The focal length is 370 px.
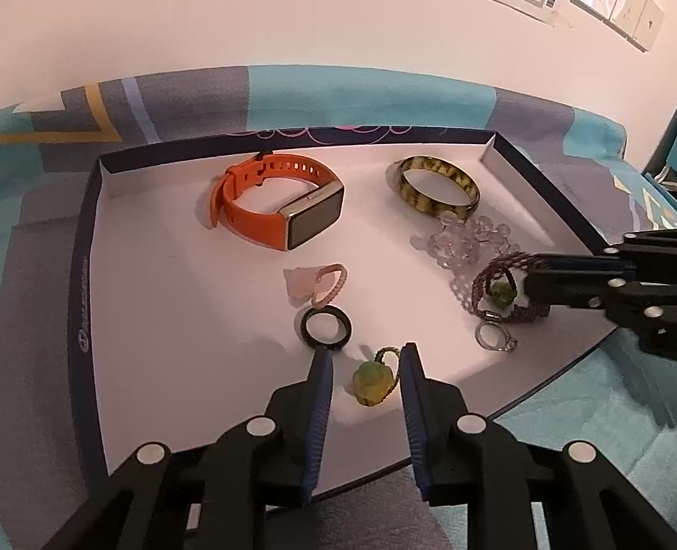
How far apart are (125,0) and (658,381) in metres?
0.444

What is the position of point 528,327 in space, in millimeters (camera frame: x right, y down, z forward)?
(104, 30, 182)

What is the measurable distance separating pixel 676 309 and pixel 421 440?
0.401ft

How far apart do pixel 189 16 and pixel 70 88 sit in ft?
0.334

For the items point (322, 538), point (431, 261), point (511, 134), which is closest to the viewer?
point (322, 538)

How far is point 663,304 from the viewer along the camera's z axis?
0.359 ft

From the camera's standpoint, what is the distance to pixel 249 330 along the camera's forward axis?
151 mm

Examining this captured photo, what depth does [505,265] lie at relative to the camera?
182 mm

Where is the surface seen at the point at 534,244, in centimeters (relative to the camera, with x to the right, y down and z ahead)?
(13.6, -2.1, 23.1)

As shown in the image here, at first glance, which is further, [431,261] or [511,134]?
[511,134]

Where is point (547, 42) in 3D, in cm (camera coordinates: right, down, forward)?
(23.4, -26.6, 30.7)

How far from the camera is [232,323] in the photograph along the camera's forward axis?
152 mm

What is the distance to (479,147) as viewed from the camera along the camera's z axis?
279 millimetres

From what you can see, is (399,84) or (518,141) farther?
(518,141)

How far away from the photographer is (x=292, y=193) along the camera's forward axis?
0.212m

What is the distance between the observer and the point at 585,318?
19.4 centimetres

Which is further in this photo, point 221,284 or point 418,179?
point 418,179

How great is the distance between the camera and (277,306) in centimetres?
16.2

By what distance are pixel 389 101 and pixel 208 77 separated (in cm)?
15.1

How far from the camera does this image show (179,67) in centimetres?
22.0

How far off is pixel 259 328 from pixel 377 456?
7.1 centimetres

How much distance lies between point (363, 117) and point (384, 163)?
69mm

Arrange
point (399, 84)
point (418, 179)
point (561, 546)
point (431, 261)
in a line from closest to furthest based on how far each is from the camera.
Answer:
point (561, 546) → point (431, 261) → point (418, 179) → point (399, 84)
